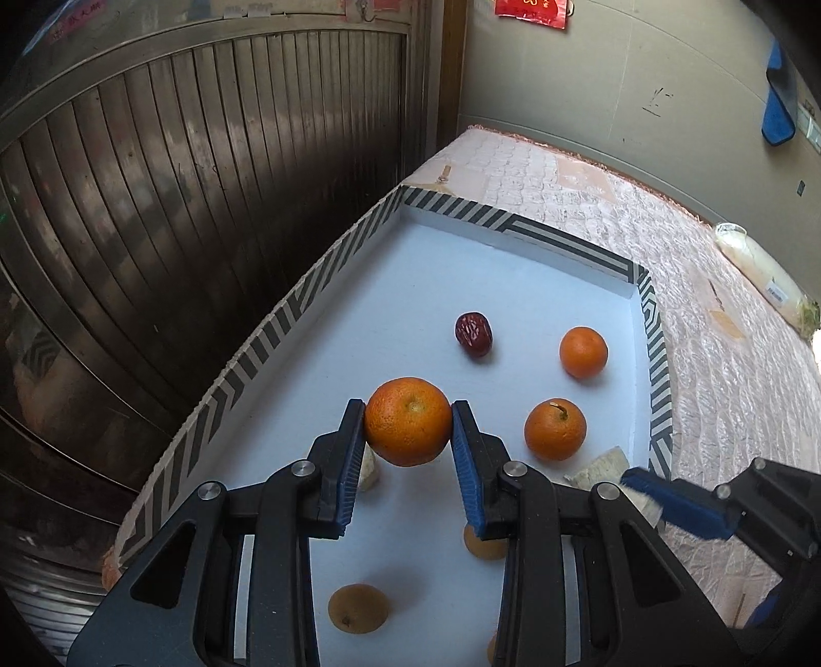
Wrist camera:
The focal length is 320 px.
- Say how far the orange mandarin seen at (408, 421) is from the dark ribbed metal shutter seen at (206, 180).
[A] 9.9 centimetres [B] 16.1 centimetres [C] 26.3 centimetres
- C
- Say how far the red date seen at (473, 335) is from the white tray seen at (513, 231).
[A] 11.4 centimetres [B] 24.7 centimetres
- A
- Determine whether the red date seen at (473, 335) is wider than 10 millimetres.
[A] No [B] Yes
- B
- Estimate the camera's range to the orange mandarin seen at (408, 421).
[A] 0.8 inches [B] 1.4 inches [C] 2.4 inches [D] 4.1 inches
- D
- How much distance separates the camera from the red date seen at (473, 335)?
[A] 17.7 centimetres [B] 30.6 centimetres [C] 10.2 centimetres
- A
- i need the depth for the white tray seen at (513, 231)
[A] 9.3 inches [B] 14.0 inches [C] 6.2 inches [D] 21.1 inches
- A
